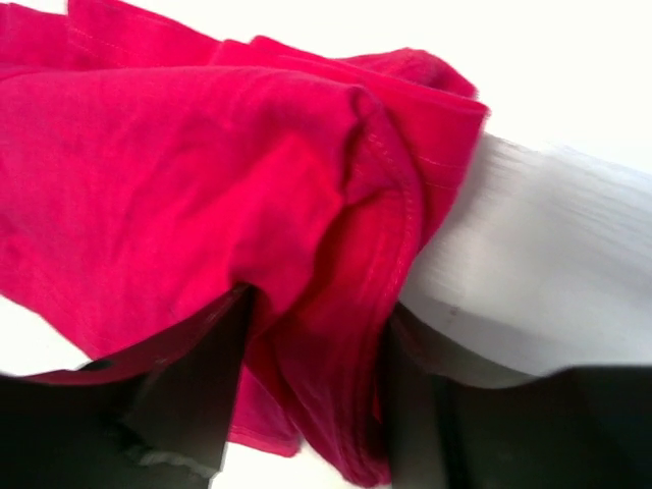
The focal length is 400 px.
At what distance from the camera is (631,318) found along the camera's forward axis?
12.1 cm

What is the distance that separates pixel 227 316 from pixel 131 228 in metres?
0.078

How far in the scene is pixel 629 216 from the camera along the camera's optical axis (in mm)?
117

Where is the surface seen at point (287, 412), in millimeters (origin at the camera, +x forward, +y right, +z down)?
(136, -13, 55)

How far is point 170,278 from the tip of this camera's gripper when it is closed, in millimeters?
54

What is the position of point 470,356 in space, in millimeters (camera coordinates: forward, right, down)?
(84, 30, 22)

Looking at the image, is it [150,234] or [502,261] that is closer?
[502,261]

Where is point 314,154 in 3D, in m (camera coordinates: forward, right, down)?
(0.118, -0.004, -0.028)

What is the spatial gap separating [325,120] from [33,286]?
0.623 ft

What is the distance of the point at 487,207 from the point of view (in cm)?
13.2

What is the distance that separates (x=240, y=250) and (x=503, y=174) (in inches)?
3.50

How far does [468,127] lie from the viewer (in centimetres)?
10.8

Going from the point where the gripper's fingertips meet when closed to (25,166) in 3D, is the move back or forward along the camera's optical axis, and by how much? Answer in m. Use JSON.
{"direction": "forward", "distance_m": 0.033}

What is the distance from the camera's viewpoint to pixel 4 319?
247mm

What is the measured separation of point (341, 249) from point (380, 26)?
0.262 feet

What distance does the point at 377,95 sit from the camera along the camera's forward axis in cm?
11.1

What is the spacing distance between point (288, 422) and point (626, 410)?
0.135m

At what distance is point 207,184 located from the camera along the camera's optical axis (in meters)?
0.142

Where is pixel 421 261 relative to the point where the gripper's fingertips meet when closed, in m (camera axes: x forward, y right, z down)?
(-0.007, 0.040, -0.013)

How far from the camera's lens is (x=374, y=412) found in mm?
117

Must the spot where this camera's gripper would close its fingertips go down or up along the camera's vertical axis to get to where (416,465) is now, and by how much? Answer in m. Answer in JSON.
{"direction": "down", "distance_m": 0.022}

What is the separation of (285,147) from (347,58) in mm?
44

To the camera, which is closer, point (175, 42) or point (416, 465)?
point (416, 465)

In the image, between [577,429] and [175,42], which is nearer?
[577,429]

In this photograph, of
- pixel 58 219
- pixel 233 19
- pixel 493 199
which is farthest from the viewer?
pixel 58 219

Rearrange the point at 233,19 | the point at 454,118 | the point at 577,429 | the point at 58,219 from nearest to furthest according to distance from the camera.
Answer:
the point at 577,429, the point at 454,118, the point at 233,19, the point at 58,219

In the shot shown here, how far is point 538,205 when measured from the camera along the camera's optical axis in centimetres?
12.6
